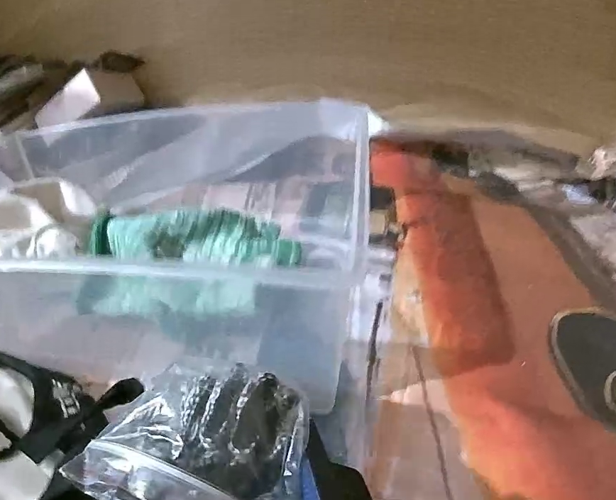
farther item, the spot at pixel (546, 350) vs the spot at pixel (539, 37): The spot at pixel (539, 37)
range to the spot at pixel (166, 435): 91 mm
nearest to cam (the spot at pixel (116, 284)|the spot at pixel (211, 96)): The spot at pixel (116, 284)
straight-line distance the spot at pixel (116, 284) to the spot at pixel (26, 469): 84 mm
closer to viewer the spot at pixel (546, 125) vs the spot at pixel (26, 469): The spot at pixel (26, 469)
